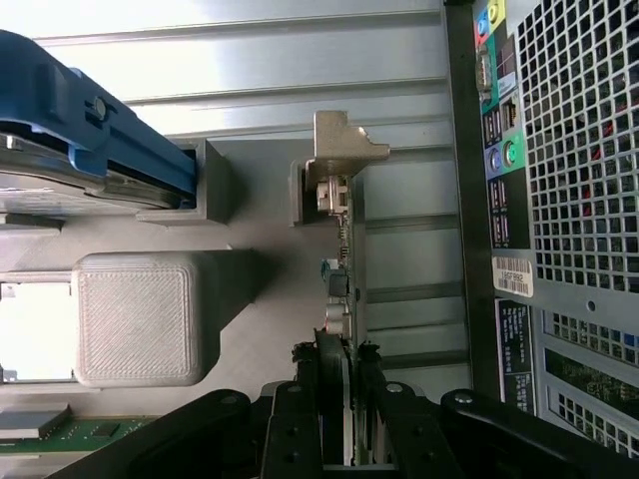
[request] camera to pixel (426, 423) distance pls
Roughly is fine.
[reply] 9 centimeters.
[request] Is it more than 10 centimeters from the camera to pixel (309, 158)? Return a boolean.
[reply] True
[request] What's the distance to pixel (29, 271) from the camera position? Roughly is fine.
[reply] 21 centimeters.
[request] What's the distance from my viewpoint to pixel (533, 366)? Roughly is fine.
[reply] 21 centimeters.
[request] What's the range from the camera to pixel (360, 232)? Roughly is fine.
[reply] 22 centimeters.
[request] Pixel (63, 120) or pixel (228, 36), which one's closer?
[reply] Pixel (63, 120).
[request] What is the true 3D distance from pixel (426, 423) to pixel (228, 36)? Roughly is fine.
[reply] 23 centimeters.
[request] Find the real distance, not the image one, between pixel (309, 158) and pixel (360, 232). Roughly is fine.
[reply] 5 centimeters.
